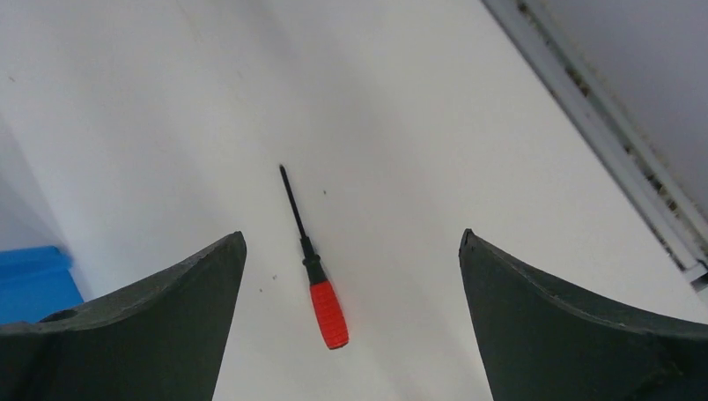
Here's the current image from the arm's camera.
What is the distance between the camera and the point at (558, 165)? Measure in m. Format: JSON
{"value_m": 0.312}

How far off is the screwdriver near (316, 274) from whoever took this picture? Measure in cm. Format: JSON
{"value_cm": 33.7}

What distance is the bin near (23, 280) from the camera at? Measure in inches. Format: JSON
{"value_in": 13.2}

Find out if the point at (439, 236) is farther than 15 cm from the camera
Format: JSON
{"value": true}

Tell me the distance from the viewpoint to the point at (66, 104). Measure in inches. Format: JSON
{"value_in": 15.2}

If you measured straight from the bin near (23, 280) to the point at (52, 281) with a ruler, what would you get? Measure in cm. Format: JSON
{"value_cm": 2.5}

